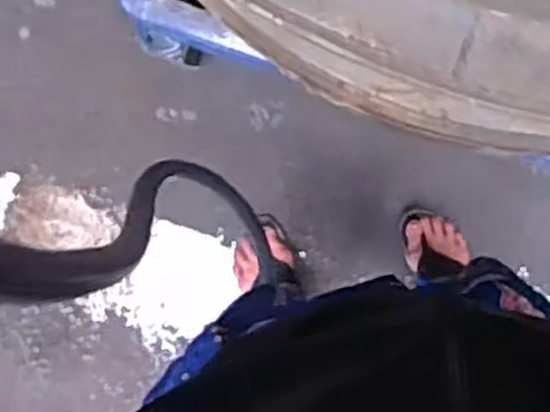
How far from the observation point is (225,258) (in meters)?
1.531

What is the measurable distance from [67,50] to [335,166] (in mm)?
494

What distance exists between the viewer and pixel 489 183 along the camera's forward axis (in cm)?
145.0

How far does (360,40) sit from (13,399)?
4.438 feet

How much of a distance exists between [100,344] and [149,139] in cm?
34.2

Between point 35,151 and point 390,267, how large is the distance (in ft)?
2.105

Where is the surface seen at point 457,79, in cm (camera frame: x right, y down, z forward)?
(6.7, -4.7, 30.2)

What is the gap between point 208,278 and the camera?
151.6 cm

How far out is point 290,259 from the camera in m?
1.452

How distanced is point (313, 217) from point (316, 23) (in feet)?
3.785

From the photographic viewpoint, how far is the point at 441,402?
1.024 ft

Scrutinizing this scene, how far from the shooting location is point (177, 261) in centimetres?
151.2

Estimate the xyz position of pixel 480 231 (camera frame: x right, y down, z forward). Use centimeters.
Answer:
(36.4, 4.8, 146.1)

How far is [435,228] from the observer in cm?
141.1

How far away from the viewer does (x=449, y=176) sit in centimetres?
145.7

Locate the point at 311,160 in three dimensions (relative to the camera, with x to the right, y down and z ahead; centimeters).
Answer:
(6.5, -7.8, 145.2)

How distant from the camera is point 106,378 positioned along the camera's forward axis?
1.497 meters

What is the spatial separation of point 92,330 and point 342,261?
0.416 m
